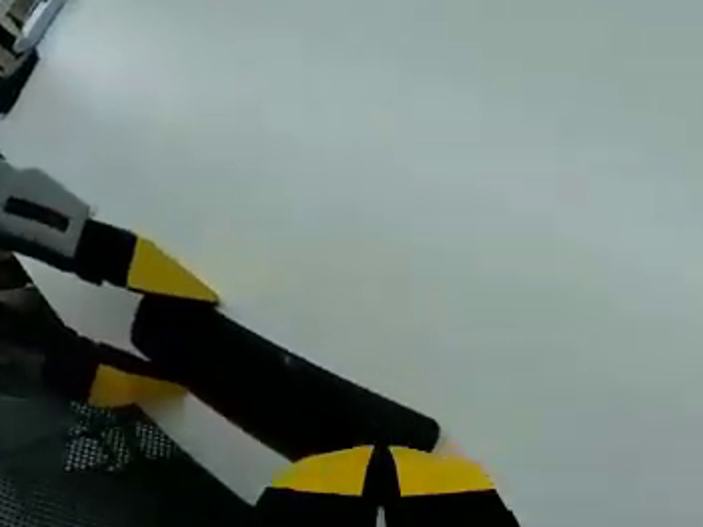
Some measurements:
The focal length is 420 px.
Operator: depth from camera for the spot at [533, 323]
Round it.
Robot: 14 cm.
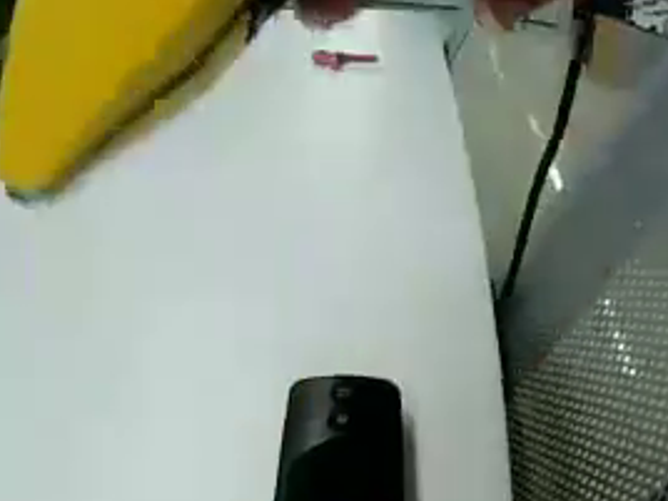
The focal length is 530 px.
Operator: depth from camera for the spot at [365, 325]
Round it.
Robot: 21 cm.
